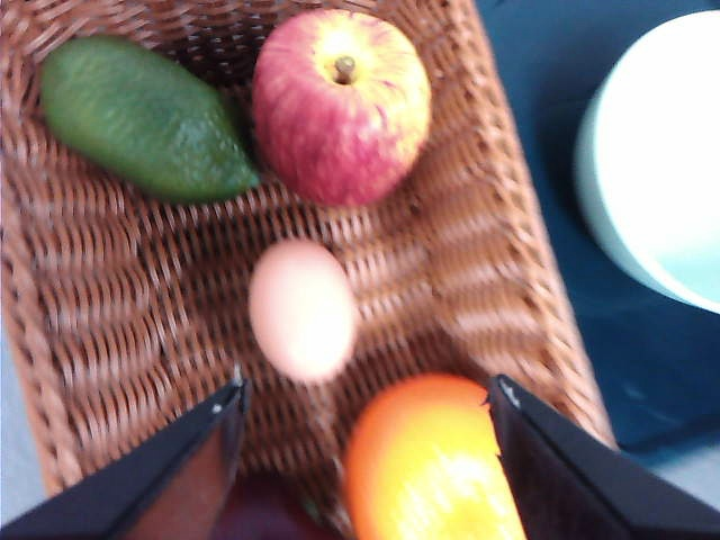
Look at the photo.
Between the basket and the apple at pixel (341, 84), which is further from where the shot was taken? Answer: The basket.
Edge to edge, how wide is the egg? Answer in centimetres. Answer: 4.3 cm.
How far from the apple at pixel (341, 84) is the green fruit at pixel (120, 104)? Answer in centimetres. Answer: 7.8 cm.
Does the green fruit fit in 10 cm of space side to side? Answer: Yes.
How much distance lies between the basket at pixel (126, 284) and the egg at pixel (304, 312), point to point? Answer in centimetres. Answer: 8.0 cm.
